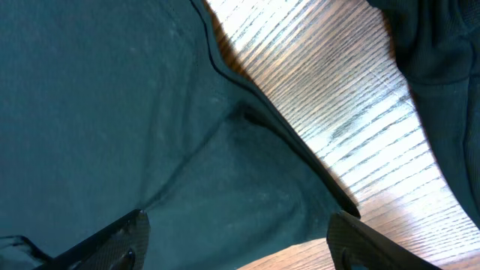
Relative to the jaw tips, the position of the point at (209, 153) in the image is higher.
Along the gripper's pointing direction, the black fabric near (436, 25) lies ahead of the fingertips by 5.4 cm.
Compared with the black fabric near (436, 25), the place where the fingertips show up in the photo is lower.
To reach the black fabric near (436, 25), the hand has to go right.
